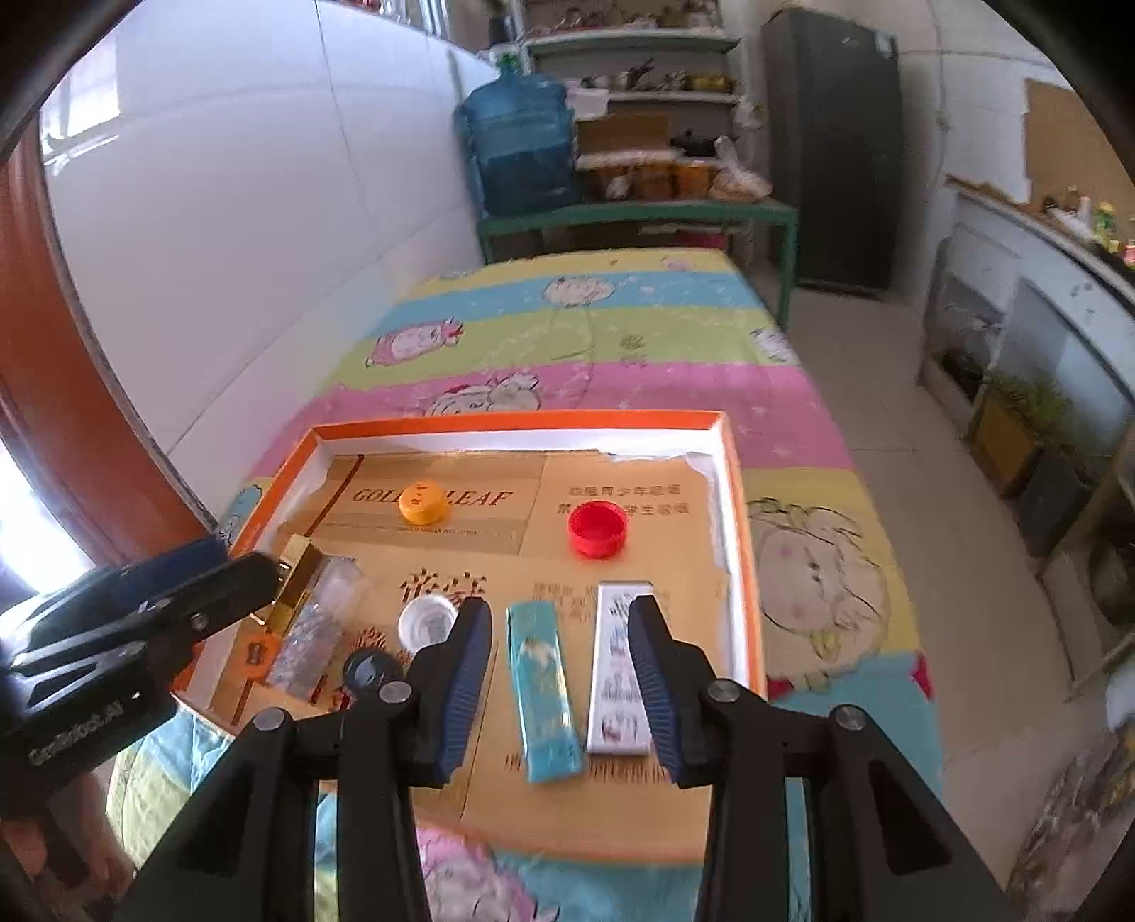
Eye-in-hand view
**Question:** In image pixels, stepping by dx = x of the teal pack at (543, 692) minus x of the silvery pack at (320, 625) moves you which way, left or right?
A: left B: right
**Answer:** B

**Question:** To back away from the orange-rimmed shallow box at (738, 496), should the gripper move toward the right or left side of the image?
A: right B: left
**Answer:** B

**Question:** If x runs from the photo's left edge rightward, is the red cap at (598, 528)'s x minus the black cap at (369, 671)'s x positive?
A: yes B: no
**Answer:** A

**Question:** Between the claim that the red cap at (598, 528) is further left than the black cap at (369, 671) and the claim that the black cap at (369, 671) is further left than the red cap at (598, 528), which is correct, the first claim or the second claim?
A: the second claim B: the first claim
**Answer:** A

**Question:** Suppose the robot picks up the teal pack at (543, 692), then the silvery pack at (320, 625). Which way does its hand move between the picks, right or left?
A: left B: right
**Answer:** A

